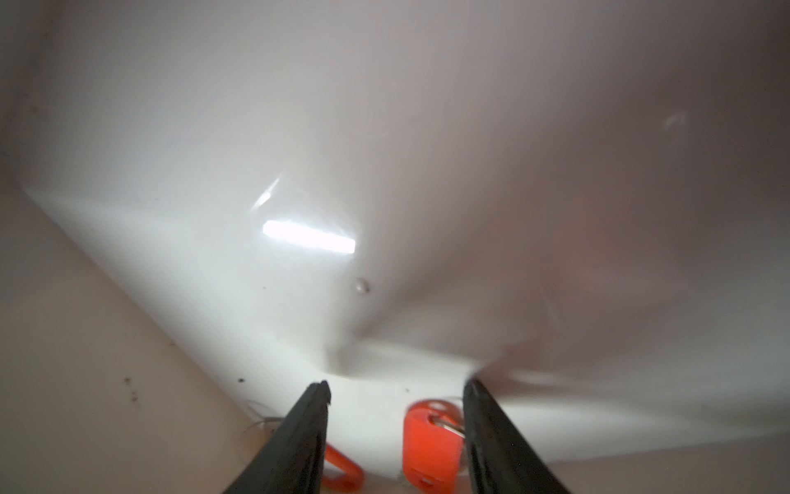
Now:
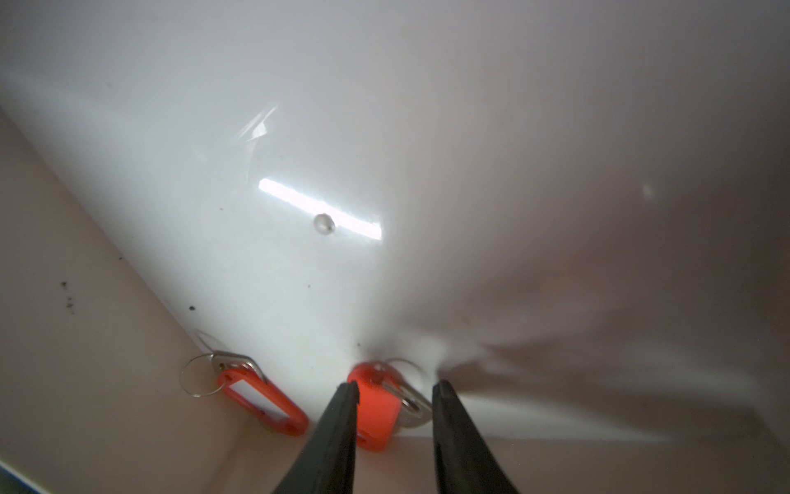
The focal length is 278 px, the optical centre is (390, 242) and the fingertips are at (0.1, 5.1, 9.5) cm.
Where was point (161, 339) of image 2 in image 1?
[215, 416]
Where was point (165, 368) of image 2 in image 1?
[222, 445]
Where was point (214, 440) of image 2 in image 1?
out of view
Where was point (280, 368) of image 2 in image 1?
[332, 426]
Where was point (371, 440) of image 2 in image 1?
[438, 484]
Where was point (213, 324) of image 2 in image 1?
[262, 392]
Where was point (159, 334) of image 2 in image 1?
[213, 411]
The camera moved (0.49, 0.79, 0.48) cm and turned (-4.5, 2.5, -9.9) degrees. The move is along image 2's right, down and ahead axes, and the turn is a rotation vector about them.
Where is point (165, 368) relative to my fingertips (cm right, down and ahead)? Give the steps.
Match in image 1: (222, 445)
Lens distortion: small, but non-square pixels can throw off triangulation
Depth ≈ 11.3 cm
Right of the camera ≈ -9.2 cm
Down from the camera ≈ 4.8 cm
Offset = (right, down, depth) − fingertips = (-9.2, 4.8, 11.3) − (0.1, 5.1, 9.5) = (-9.3, -0.3, 1.8) cm
Between the fingers? no
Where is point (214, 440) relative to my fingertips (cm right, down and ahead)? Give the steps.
Match in image 1: out of view, so can't triangulate
Depth ≈ 12.5 cm
Right of the camera ≈ -7.9 cm
Down from the camera ≈ 8.3 cm
Offset = (right, down, depth) − fingertips = (-7.9, 8.3, 12.5) − (0.1, 5.1, 9.5) = (-8.0, 3.2, 3.0) cm
Between the fingers? no
